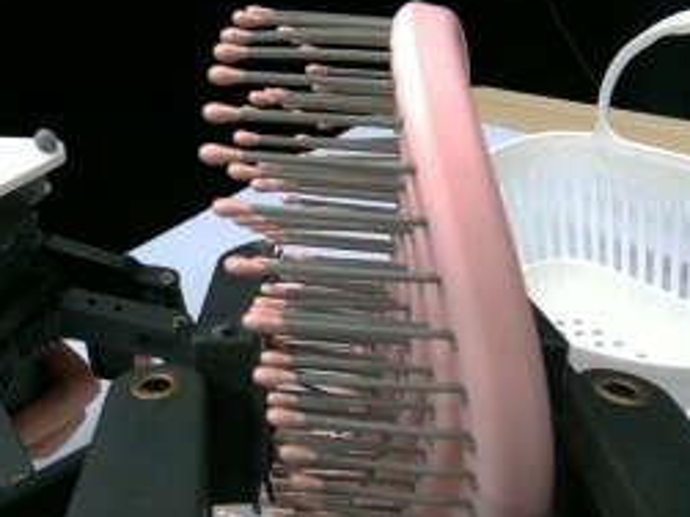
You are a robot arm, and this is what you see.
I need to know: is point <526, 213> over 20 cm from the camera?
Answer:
Yes
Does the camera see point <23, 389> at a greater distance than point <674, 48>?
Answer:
No
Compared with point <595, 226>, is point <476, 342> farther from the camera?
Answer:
No
